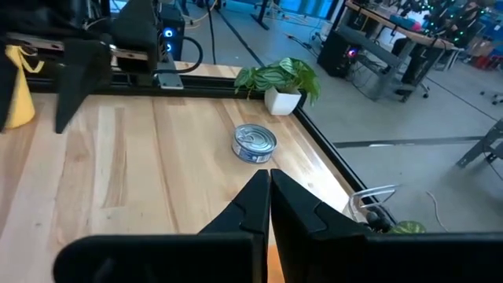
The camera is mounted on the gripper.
Teleop here, how wide is the can seen at (254,142) so I can set the jaws in mm?
Answer:
79 mm
Report the depth value at the plant seen at (288,75). In mm, please.
Answer:
568 mm
Camera distance of the can seen at (254,142) in mm?
Answer:
490 mm
